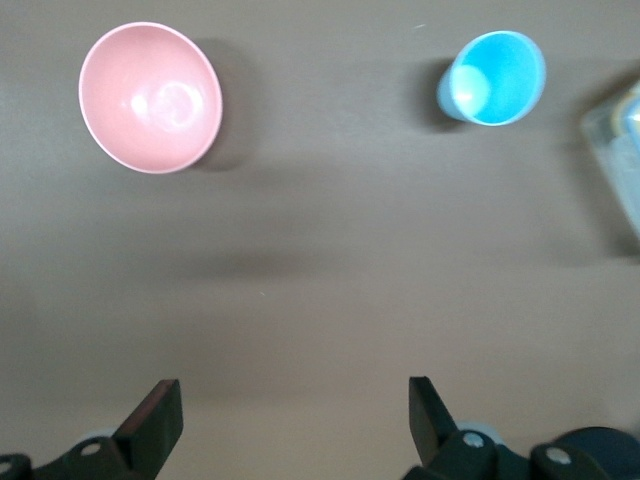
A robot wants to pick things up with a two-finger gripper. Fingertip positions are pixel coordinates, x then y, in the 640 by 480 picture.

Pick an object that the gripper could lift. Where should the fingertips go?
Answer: [[472, 34], [499, 130]]

